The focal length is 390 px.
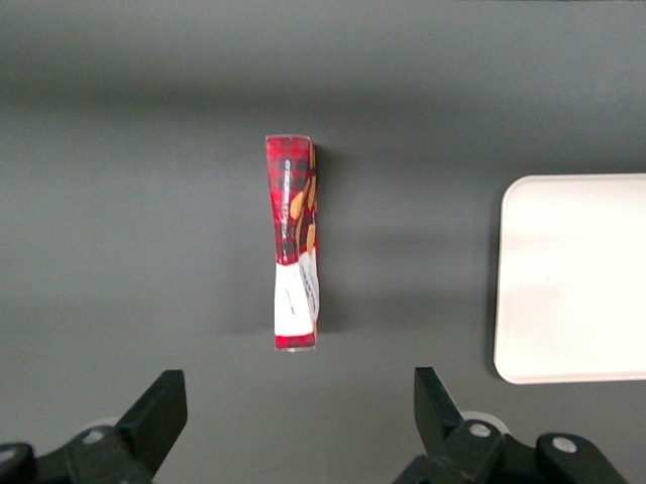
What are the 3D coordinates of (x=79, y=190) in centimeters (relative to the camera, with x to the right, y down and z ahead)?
(-29.2, -6.8, 46.1)

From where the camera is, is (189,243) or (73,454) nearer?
(73,454)

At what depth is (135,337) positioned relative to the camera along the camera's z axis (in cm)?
49.1

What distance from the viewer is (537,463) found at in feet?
0.315

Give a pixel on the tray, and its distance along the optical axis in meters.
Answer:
[575,277], 0.492 meters

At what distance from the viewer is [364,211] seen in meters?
0.474

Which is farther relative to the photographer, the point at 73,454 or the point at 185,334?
the point at 185,334

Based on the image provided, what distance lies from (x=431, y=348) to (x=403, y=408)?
0.299 ft

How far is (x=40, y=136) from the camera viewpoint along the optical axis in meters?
0.451

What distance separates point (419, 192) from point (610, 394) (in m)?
0.379

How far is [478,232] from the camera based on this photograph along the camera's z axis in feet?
1.580

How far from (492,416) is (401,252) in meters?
0.259

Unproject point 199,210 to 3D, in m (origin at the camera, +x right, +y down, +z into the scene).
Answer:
(-0.151, -0.044, 0.468)

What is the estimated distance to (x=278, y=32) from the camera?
1.448ft

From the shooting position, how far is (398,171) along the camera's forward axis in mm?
468

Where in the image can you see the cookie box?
[295, 257]

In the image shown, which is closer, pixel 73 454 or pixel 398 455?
pixel 73 454

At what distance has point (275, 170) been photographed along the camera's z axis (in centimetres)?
35.4

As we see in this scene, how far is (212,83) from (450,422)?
0.444m
